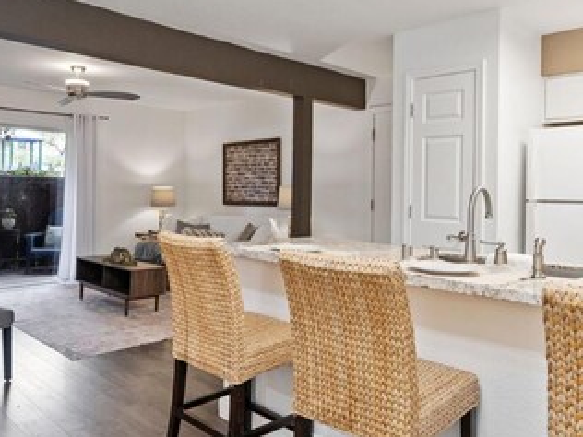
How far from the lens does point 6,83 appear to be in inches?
241

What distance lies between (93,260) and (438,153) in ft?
12.7

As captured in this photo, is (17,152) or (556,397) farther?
(17,152)

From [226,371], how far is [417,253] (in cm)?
107

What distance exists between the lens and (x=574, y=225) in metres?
3.45

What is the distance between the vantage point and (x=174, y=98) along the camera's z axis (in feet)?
23.4

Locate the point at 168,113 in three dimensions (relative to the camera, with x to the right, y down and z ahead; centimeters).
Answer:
(-184, -158, 800)

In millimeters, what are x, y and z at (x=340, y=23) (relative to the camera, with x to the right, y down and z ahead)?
(333, -1354, 3702)

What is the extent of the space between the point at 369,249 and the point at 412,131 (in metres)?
1.47

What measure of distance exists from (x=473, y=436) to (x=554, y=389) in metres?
0.80

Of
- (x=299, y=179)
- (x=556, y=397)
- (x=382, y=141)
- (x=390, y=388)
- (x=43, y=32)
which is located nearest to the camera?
(x=556, y=397)

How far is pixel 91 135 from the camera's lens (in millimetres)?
6967

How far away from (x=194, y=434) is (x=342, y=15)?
2.68 metres

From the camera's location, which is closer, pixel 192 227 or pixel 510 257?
pixel 510 257

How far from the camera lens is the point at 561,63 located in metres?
3.88

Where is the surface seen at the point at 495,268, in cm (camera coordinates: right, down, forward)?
(78, 19, 213)

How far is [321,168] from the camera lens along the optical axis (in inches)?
259

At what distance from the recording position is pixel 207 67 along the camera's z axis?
13.2ft

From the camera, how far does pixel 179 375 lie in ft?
7.84

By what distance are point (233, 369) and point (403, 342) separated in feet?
2.64

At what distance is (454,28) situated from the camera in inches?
144

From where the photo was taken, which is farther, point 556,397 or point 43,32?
point 43,32

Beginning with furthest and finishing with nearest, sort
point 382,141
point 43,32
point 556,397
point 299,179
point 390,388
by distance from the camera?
1. point 382,141
2. point 299,179
3. point 43,32
4. point 390,388
5. point 556,397
